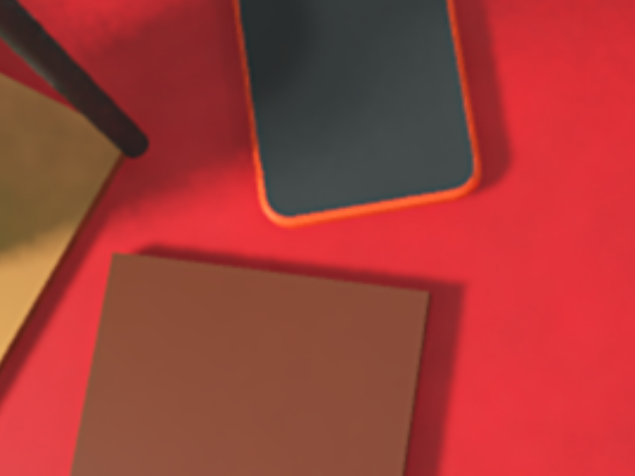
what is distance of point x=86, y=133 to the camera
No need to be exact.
0.46 meters

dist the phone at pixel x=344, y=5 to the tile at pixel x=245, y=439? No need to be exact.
0.15 meters

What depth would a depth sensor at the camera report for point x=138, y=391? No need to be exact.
0.43 meters

